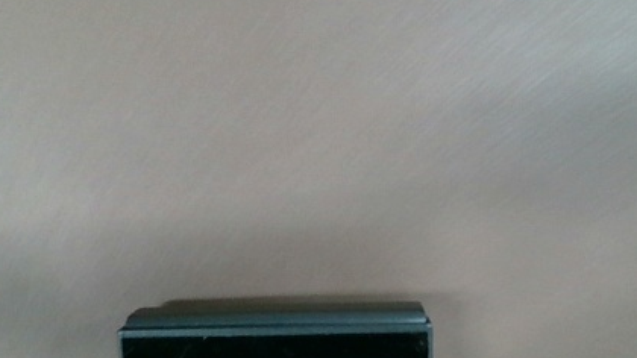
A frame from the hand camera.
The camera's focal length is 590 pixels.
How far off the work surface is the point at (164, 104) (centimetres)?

0.0

